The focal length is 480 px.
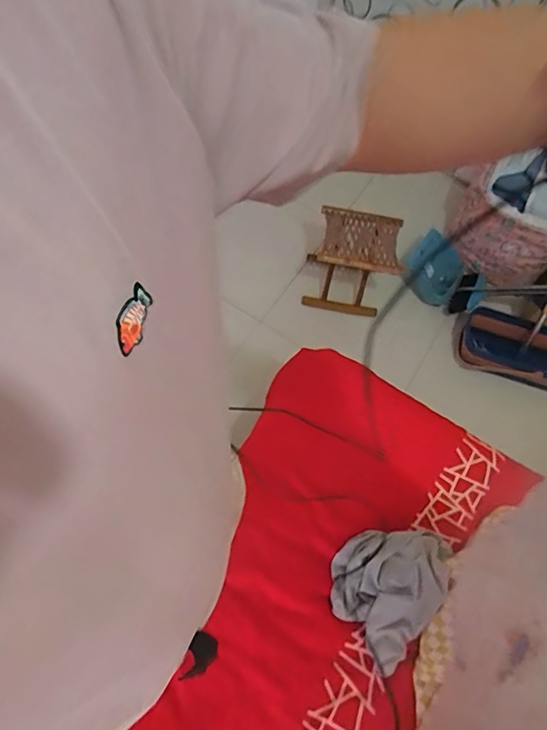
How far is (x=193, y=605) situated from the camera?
1.254 feet

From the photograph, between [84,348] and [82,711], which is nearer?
[84,348]

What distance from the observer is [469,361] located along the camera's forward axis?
6.109 feet

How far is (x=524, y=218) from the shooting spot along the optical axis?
1677 mm

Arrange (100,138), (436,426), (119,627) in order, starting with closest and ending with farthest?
1. (100,138)
2. (119,627)
3. (436,426)

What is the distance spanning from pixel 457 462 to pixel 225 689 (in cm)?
71.9

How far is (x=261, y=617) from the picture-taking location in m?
0.989

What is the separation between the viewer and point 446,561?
100.3 centimetres

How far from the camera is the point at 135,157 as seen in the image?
0.228m

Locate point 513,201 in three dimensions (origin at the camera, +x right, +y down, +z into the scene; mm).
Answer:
(929, -635, 1853)

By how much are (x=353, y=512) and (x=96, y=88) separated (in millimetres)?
1015

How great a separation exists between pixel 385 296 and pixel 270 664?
56.30 inches

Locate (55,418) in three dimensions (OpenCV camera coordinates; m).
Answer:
(-0.091, 0.022, 0.200)

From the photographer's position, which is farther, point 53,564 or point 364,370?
point 364,370

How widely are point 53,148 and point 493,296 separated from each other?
1988 millimetres

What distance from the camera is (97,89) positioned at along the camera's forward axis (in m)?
0.204

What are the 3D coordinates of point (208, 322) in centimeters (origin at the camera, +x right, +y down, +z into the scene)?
(-4.4, -2.9, 32.7)

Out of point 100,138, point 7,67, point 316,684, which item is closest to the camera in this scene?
point 7,67

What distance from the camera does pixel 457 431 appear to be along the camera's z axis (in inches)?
48.27

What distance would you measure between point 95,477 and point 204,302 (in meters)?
0.134

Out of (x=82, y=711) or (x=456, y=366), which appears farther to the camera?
(x=456, y=366)

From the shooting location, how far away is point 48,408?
0.198 meters

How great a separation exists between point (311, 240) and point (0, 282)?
173.4 centimetres
